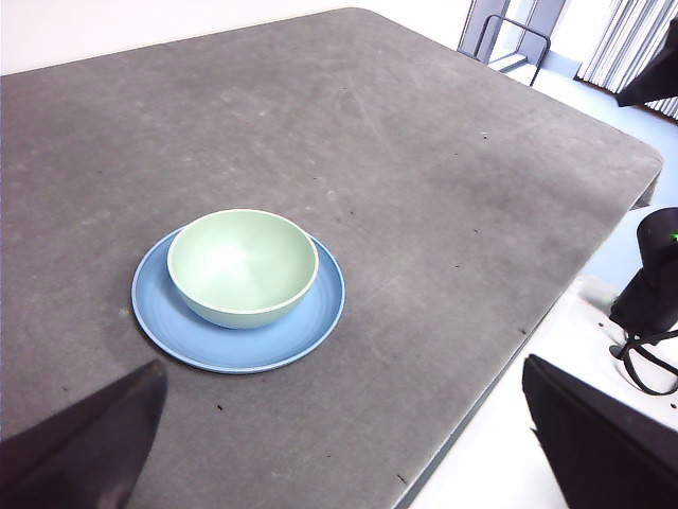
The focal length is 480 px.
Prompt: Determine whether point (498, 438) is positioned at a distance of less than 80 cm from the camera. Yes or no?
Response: Yes

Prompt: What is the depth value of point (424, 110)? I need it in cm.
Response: 86.1 cm

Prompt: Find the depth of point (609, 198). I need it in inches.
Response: 29.6 in

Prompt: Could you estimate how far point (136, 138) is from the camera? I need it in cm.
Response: 65.6 cm

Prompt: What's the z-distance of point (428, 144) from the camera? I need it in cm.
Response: 78.0 cm

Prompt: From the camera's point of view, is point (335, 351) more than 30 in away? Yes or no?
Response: No

